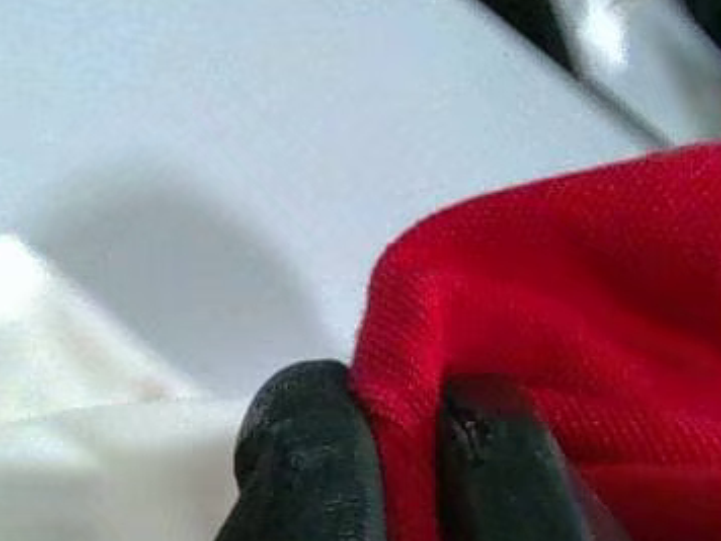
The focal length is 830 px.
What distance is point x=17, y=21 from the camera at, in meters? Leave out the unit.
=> 0.235
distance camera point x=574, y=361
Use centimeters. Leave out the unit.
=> 9.5
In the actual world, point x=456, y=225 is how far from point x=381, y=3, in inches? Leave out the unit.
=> 13.3
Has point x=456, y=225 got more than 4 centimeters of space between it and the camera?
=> Yes.
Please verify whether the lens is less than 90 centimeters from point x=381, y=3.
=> Yes.
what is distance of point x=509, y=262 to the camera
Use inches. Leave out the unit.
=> 3.8
